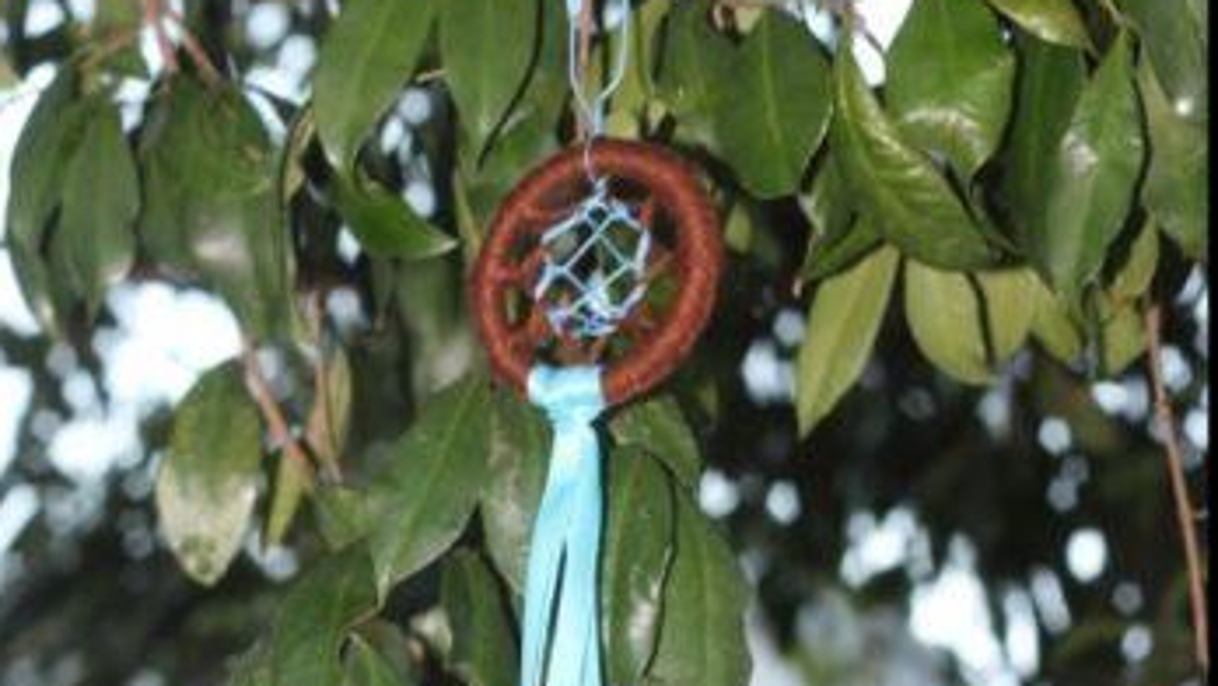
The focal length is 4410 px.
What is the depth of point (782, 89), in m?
1.074
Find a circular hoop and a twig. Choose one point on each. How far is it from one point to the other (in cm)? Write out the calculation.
Circular hoop: at (673, 257), depth ≈ 104.6 cm
Twig: at (1177, 481), depth ≈ 115.4 cm
Gap across the image ≈ 14.6 cm
Depth gap = 115.4 − 104.6 = 10.8 cm
Straight-line distance = √(gap across the image² + depth gap²) = √(14.6² + 10.8²) = 18.2 cm
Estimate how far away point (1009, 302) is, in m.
1.197
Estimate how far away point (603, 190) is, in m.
1.042
